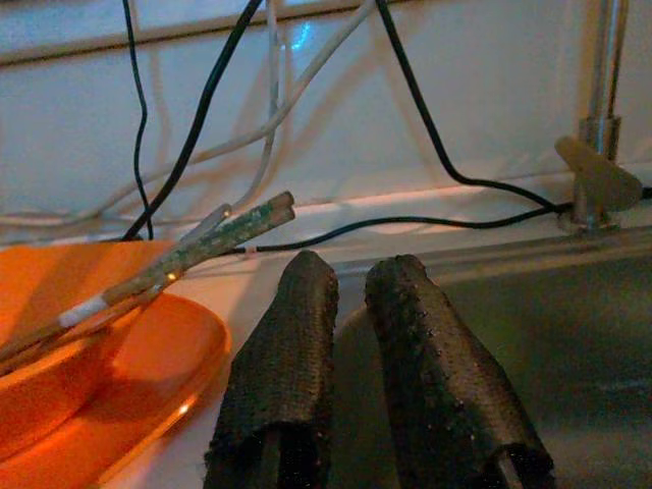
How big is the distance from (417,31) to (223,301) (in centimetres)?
26.2

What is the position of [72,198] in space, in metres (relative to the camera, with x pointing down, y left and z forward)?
(-0.038, 0.236, 0.375)

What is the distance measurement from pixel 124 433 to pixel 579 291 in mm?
313

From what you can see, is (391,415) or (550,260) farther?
(550,260)

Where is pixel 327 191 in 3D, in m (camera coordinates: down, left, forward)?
(-0.045, -0.001, 0.382)

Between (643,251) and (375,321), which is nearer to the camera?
(375,321)

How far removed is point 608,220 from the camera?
0.33 m

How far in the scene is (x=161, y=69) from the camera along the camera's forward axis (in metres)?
0.33

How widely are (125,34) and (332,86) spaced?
0.17 metres

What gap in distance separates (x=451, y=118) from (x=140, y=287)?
286 millimetres

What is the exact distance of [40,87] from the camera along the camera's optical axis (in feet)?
1.12

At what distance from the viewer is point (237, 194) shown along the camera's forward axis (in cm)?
37.8

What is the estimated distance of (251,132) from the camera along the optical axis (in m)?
0.33

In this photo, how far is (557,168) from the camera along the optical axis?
0.36m

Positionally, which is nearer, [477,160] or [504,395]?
[504,395]

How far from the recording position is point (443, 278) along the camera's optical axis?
11.97 inches

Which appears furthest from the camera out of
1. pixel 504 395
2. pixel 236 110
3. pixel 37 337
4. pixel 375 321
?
pixel 236 110

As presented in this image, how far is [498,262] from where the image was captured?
31.2 cm

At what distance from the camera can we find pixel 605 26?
28.9 centimetres

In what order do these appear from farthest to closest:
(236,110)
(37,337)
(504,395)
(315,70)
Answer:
(236,110), (315,70), (37,337), (504,395)

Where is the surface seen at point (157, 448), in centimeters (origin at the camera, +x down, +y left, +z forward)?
(9.2, 7.4, 17.7)

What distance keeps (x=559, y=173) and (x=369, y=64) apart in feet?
0.64

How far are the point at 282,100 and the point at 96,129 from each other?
16.5 centimetres
